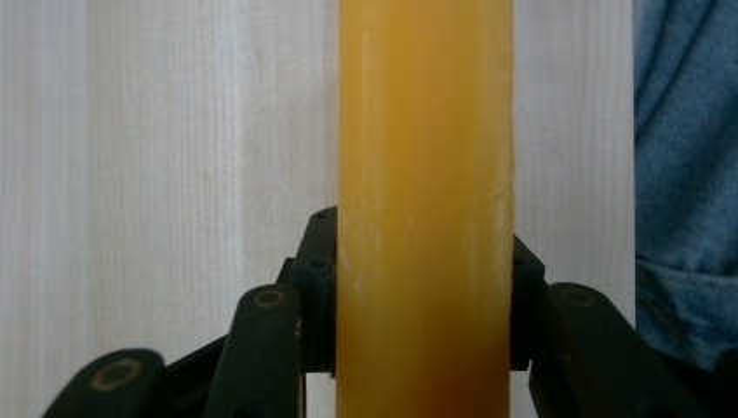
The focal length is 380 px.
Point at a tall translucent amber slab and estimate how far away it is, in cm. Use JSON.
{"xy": [427, 49], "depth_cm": 6.4}
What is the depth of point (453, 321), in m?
0.066
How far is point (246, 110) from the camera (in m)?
0.133
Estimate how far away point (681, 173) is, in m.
0.195
